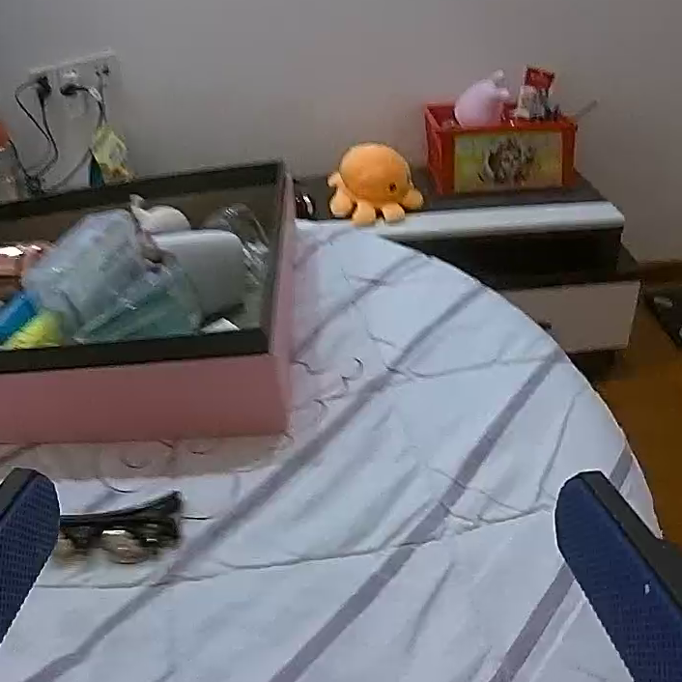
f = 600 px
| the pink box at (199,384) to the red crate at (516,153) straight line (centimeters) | 113.8 |
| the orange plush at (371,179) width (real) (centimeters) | 16.2 |
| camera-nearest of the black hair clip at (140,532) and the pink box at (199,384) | black hair clip |
